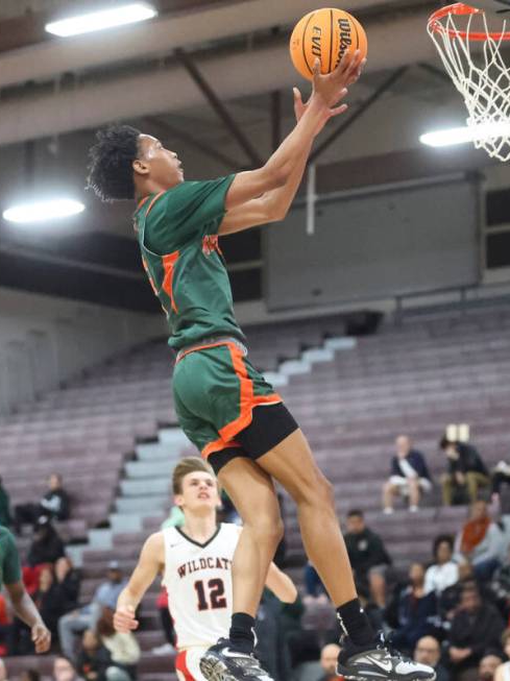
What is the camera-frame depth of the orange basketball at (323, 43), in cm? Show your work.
Opposite edges: (289, 57), (362, 25)
Real size parallel to the image plane ~ 29.1 cm
Size in the image = sqrt((362 - 289)**2 + (57 - 25)**2) = 80 px
Focal length ~ 1550 px
Depth = focal length * real size / size in the image = 1550 * 29.1 / 80 = 563.8 cm
